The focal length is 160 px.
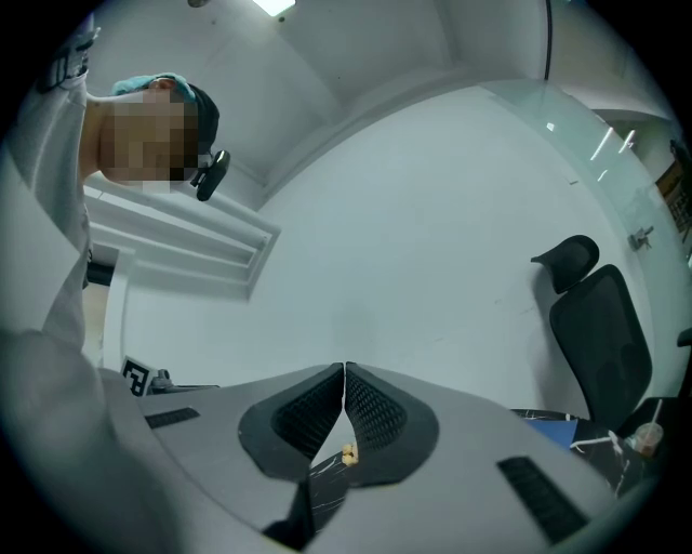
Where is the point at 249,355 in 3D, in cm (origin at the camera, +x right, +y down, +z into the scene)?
(-79.2, 61.8, 113.8)

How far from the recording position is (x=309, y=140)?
154.2cm

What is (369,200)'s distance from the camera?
86.4 centimetres

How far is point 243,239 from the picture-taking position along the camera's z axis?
117.0 centimetres

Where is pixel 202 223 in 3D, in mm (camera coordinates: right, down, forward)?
(-993, -383, 876)

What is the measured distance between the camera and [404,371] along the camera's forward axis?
61.3 centimetres

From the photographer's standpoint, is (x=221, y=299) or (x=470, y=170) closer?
(x=470, y=170)

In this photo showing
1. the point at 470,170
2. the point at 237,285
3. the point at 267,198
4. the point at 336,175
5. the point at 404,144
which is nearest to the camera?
the point at 470,170

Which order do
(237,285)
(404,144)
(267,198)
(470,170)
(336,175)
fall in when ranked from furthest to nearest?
1. (267,198)
2. (237,285)
3. (336,175)
4. (404,144)
5. (470,170)

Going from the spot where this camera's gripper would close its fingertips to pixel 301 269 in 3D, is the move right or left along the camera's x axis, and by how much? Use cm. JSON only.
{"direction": "left", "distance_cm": 28.4}

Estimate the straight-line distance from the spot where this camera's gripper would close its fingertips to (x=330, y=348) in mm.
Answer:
770

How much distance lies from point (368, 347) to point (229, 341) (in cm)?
104.1

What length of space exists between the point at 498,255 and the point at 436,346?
1.475 ft

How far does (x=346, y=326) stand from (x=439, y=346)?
430 mm

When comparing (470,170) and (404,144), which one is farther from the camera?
(404,144)

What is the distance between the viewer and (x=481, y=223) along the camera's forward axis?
0.565 metres

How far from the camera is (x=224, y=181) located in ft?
4.436

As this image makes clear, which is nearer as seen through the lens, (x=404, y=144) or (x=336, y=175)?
(x=404, y=144)

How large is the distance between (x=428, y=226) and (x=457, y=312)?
1.287 ft

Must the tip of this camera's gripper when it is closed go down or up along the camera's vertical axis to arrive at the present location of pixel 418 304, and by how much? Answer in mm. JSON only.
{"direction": "down", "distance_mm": 54}

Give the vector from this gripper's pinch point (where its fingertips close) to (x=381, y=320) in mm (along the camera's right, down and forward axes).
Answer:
(160, 135, 606)

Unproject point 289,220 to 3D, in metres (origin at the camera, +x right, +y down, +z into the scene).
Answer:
(-0.447, -0.455, 1.183)

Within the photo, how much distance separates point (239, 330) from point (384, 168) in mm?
1544

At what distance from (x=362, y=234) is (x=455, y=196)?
0.498 m

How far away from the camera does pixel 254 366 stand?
108.8 centimetres

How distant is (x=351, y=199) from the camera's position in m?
0.924

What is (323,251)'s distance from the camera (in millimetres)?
948
